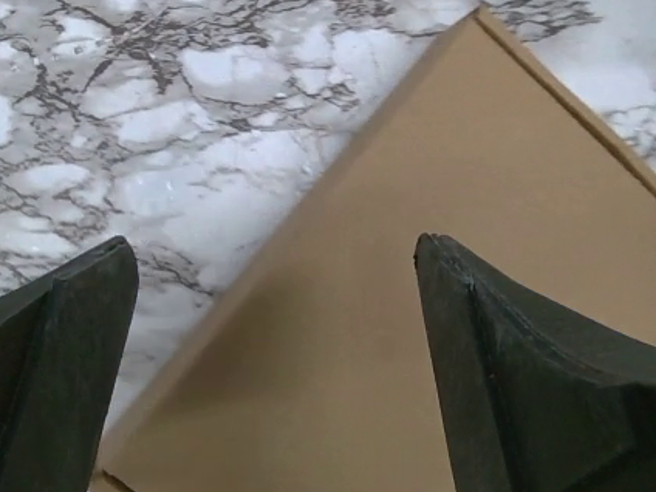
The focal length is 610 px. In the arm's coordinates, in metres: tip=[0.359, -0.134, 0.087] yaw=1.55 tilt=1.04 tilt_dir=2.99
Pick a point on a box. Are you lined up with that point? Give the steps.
Box: pixel (291, 420)
Going straight down, the gripper lands at: (238, 253)
Offset right in the picture ≈ 0.014 m
Offset up in the picture ≈ -0.052 m
Picture right, in the arm's axes = (cos(yaw), sin(yaw)) = (cos(1.55), sin(1.55)) = (0.021, 1.000)
Picture up, in the arm's axes = (-sin(yaw), cos(yaw)) = (-1.000, 0.021)
Move = offset right × picture right + offset up × picture up = 0.014 × (0.021, 1.000) + (-0.052) × (-1.000, 0.021) = (0.052, 0.013) m
New position = tip + move = (0.359, -0.134) + (0.052, 0.013) = (0.411, -0.121) m
Length of the move = √(0.052² + 0.013²) = 0.054 m
Lined up (within 0.02 m)? 0.054 ≥ 0.02, so no
